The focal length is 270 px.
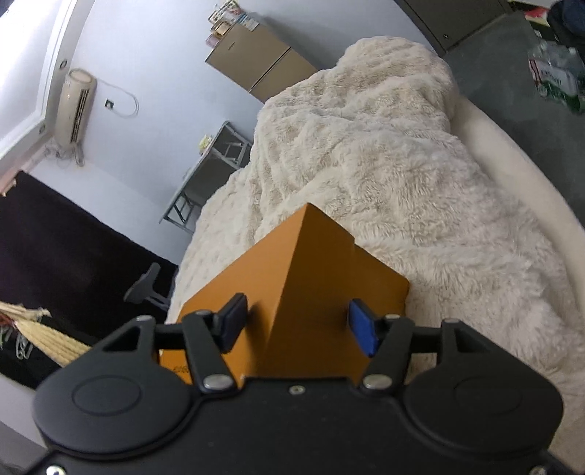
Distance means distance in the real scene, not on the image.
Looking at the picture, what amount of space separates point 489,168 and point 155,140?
8.089 feet

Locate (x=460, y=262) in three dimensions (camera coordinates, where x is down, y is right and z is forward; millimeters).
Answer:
(19, 132, 195)

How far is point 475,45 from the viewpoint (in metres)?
1.16

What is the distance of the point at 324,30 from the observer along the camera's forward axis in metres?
1.39

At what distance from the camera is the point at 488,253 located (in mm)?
187

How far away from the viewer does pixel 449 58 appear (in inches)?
52.65

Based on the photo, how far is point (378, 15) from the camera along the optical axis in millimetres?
1261

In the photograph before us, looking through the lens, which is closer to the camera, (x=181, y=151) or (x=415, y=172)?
(x=415, y=172)

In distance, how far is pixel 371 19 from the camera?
4.230 ft

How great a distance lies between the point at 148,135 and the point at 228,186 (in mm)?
1352

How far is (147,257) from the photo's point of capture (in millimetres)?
2260

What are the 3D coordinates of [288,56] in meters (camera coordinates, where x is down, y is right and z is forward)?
(-0.993, -0.059, 1.239)

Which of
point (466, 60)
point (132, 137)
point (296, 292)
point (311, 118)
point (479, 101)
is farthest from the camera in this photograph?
point (132, 137)

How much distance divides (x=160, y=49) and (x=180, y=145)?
0.88 m

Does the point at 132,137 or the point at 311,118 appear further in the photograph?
the point at 132,137

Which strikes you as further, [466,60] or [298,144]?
[466,60]

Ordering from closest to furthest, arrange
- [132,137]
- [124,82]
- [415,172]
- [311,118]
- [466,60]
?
[415,172]
[311,118]
[466,60]
[124,82]
[132,137]

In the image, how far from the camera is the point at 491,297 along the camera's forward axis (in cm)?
16.3

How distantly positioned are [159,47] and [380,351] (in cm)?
227.6

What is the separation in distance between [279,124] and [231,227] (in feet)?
1.90

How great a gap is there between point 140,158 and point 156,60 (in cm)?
100.1

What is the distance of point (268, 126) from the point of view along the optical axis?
1.886 feet

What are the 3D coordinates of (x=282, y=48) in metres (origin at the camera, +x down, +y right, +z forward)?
(-1.027, -0.088, 1.207)
